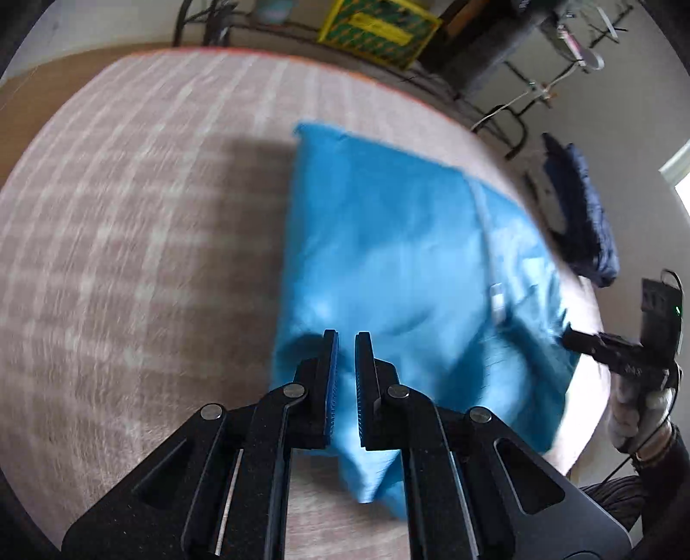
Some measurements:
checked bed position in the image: (129,216)
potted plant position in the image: not in this picture
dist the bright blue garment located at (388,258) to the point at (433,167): 10.4 centimetres
